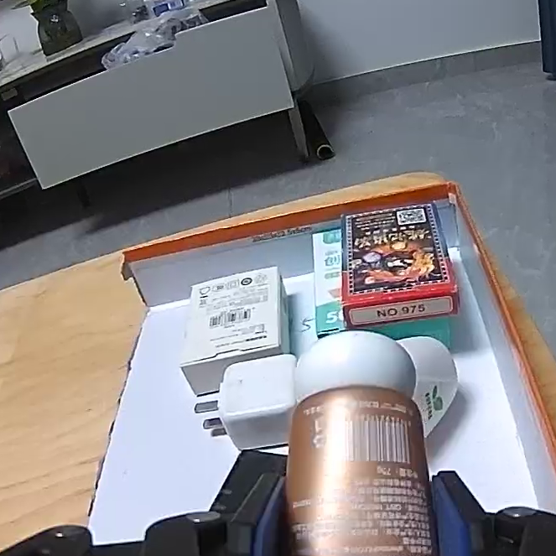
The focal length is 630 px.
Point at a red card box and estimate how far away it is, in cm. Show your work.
Pixel: (402, 271)
Endpoints: (342, 272), (449, 258)
Apparent span = sqrt((449 - 342)^2 + (272 - 258)^2) = 108 px
True span: about 5.6 cm
Depth = focal length * true span / apparent span = 630 * 5.6 / 108 = 32.7 cm
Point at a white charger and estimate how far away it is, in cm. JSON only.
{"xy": [255, 401], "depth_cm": 29.8}
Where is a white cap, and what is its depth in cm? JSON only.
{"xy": [355, 364], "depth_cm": 14.5}
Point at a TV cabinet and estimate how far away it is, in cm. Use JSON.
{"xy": [150, 103], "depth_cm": 119.4}
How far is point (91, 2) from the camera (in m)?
1.410
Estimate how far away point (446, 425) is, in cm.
30.0
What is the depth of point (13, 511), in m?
0.311
